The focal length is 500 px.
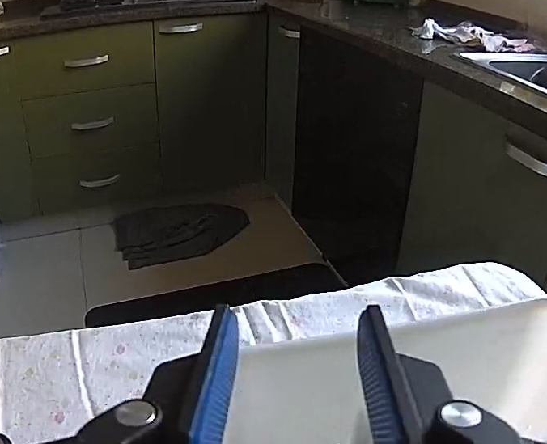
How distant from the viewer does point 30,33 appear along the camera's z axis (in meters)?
1.375

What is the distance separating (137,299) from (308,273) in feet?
1.806

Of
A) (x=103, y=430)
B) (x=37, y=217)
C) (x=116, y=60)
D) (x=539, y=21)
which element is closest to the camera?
(x=103, y=430)

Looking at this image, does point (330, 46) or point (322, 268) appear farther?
point (322, 268)

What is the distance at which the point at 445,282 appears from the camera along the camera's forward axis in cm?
44.2

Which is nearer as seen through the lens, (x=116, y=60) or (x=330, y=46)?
(x=330, y=46)

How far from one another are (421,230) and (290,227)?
0.851m

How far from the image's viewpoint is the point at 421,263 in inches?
41.78

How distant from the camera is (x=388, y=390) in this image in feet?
0.287

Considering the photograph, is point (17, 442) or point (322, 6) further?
point (322, 6)

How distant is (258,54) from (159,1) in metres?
0.401

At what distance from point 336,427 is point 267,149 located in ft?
5.831

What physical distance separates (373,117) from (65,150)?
1.094m

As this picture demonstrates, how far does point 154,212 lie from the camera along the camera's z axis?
1907 millimetres

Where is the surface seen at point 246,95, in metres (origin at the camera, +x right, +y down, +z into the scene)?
(-0.101, -0.459, 1.775)

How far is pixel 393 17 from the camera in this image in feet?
4.516

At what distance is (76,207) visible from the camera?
176.8cm

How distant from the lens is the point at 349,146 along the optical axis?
1.276 meters

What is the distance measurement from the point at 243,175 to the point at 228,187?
75 mm

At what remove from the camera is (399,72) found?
995mm

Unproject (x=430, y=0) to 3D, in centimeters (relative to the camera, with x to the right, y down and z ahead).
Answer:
(56.2, -80.0, 160.9)

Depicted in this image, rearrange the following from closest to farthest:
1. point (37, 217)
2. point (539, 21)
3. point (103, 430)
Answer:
point (103, 430)
point (539, 21)
point (37, 217)

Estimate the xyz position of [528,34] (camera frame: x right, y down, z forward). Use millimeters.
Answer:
(719, -526, 1200)
